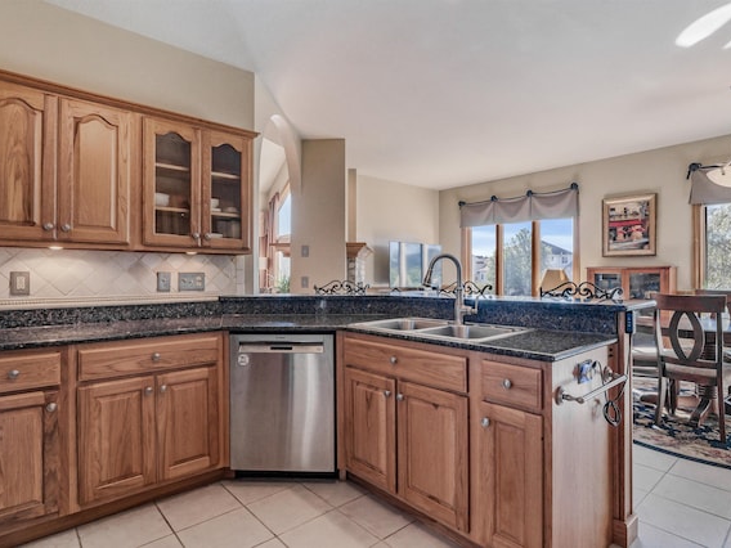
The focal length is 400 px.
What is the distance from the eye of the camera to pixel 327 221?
435cm

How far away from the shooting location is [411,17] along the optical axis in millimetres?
2407

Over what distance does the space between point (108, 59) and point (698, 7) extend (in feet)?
11.4

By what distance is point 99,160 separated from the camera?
2156mm

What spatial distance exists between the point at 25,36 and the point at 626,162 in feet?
19.7

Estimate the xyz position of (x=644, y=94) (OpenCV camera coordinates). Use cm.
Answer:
(237, -153, 336)

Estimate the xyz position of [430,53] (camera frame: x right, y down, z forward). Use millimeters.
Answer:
(456, -1543, 2770)

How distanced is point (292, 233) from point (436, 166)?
251cm

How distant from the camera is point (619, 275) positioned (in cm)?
511

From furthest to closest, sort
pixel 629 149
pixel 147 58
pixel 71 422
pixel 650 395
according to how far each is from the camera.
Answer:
pixel 629 149
pixel 650 395
pixel 147 58
pixel 71 422

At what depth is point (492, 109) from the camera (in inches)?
145

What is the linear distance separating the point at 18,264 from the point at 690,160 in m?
6.33

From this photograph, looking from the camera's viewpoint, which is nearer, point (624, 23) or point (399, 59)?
point (624, 23)

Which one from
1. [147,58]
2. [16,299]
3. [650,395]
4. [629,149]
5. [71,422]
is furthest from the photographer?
[629,149]

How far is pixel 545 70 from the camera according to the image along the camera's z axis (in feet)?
9.73

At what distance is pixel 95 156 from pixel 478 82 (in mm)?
2731

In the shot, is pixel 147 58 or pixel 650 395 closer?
pixel 147 58

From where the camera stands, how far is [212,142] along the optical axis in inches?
99.6

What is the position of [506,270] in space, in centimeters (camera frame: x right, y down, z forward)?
(232, -5, 652)

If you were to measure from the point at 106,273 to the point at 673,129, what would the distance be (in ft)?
17.7

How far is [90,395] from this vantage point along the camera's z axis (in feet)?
6.05

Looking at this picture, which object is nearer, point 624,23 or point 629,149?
point 624,23

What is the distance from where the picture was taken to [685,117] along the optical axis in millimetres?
3873
